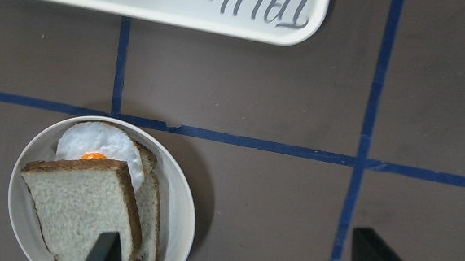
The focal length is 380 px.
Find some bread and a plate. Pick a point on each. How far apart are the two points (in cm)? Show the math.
Bread: at (84, 198), depth: about 36.7 cm
Plate: at (177, 212), depth: about 39.3 cm
Difference across the image: about 9.1 cm
Depth difference = 39.3 - 36.7 = 2.6 cm
Straight-line distance = sqrt(difference across the image^2 + depth difference^2) = sqrt(9.1^2 + 2.6^2) = 9.5 cm
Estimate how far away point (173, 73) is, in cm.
37.9
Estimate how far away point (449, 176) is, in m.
0.35
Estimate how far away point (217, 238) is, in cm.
40.1
